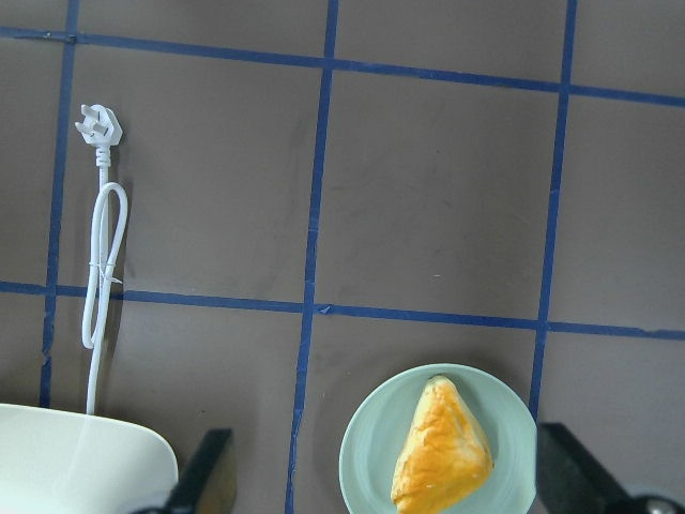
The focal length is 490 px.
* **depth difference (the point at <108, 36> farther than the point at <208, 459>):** 0.336 m.
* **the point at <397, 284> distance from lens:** 0.488 m.
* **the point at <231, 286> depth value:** 0.479 m.
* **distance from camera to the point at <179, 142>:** 0.469 m.
